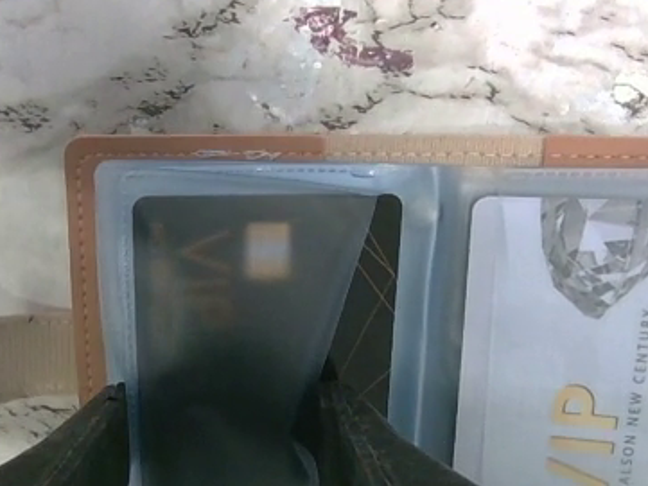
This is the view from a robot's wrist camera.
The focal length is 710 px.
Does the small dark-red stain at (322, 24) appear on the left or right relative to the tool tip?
I'd say right.

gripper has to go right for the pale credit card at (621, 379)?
Yes.

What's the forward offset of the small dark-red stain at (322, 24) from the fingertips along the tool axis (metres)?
Approx. 0.056 m.

